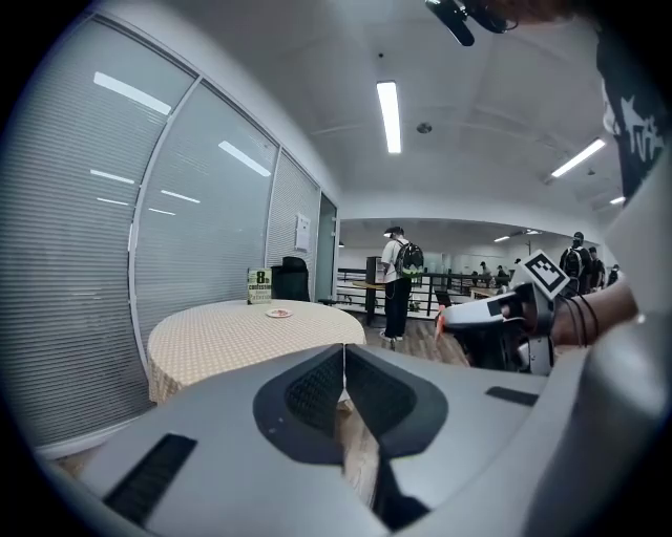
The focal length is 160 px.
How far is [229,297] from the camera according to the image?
1.126 m

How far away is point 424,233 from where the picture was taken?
4.057m

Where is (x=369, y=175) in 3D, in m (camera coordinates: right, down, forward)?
(0.698, -2.046, 3.168)

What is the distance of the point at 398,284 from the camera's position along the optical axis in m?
2.042

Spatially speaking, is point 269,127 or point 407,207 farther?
point 407,207

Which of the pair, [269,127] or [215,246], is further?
[269,127]

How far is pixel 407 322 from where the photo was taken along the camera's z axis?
2830 millimetres

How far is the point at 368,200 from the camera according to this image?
323.0cm

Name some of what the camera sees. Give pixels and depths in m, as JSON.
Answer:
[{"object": "green number sign", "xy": [259, 285], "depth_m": 1.034}]

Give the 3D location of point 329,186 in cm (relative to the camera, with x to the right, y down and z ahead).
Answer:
(-15.5, -156.8, 281.6)

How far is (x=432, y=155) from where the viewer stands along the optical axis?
100.06 inches

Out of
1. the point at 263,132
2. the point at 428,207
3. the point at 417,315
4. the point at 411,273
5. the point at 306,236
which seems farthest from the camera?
the point at 417,315

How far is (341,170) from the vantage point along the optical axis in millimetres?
3340

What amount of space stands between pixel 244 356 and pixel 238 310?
0.511 metres

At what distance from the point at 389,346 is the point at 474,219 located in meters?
2.980

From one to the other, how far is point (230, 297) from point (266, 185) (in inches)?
43.85

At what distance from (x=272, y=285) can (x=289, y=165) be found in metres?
1.452

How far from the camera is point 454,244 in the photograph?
12.557 feet
